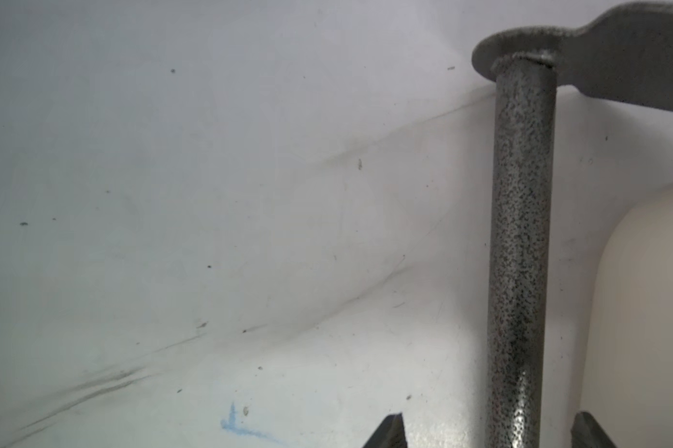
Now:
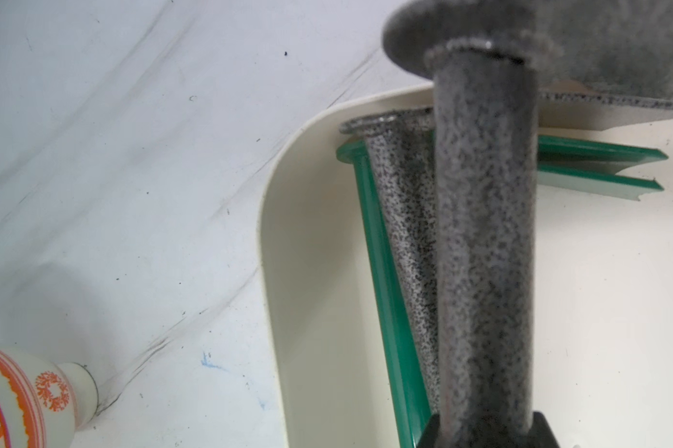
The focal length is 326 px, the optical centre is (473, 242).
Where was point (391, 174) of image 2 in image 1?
moved
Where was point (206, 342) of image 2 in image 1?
[245, 386]
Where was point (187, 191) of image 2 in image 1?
[284, 102]
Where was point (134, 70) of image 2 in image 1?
out of view
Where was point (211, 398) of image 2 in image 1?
out of view
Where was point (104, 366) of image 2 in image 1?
out of view
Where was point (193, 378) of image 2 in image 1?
out of view
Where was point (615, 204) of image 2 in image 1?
out of view
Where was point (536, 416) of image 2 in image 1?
moved
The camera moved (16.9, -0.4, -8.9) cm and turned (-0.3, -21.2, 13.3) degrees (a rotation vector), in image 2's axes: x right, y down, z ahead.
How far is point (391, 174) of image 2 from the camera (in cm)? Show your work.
Match in image 1: it moved, so can't triangulate
Depth by eye ~ 11.0 cm
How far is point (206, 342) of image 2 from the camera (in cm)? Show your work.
Match in image 1: (245, 386)
Lens distortion: small, but non-square pixels can throw off triangulation
Depth by eye ~ 23.3 cm
